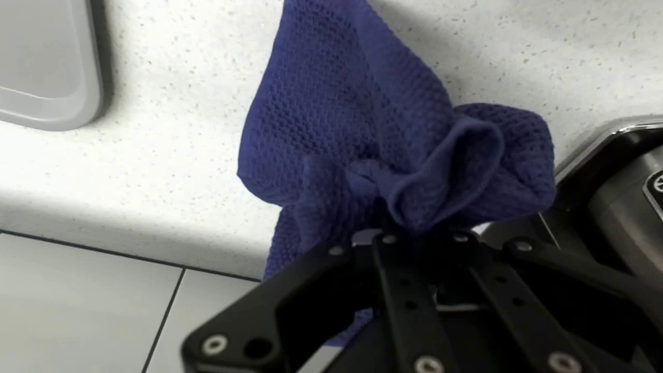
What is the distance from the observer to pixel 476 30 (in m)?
0.237

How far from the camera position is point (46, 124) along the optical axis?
0.951 feet

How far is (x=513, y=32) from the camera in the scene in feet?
0.775

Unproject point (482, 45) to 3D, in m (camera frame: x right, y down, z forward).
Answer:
(0.095, -0.088, 0.243)

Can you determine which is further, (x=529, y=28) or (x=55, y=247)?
(x=55, y=247)

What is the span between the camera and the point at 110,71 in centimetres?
27.3

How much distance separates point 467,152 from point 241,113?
0.203m

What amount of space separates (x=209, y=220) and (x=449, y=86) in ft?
0.867

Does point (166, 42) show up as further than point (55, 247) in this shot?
No

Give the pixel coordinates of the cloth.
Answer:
[331, 104]

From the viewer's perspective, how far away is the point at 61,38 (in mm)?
255

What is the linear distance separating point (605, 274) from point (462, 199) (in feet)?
0.148

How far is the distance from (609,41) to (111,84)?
0.340m

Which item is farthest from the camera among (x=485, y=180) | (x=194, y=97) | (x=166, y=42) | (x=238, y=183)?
(x=238, y=183)

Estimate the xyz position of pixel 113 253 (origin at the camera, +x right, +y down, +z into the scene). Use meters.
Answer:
(-0.257, 0.082, 0.438)

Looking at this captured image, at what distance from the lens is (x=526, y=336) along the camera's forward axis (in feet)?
0.253

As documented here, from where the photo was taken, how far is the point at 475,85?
0.263 metres

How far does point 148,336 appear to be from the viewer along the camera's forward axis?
0.387 metres
